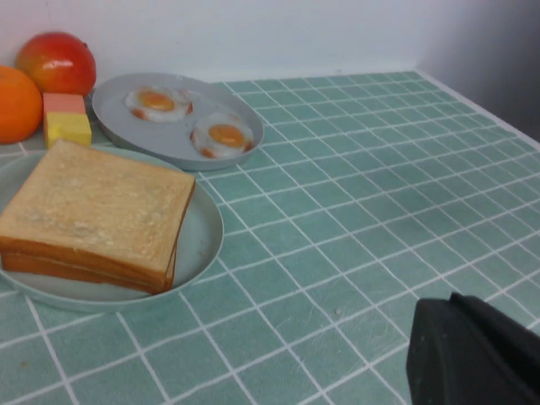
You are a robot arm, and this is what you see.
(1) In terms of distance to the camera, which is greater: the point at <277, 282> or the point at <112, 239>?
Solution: The point at <277, 282>.
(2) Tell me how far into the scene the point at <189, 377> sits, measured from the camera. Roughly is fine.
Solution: Roughly 318 mm from the viewpoint.
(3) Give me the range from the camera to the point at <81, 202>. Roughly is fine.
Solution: It's roughly 353 mm from the lens.
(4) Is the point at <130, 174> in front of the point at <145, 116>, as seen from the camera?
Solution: Yep
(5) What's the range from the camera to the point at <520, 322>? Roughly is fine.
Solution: I'd say 457 mm.
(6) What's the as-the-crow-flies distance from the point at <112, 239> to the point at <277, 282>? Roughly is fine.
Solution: I get 139 mm.
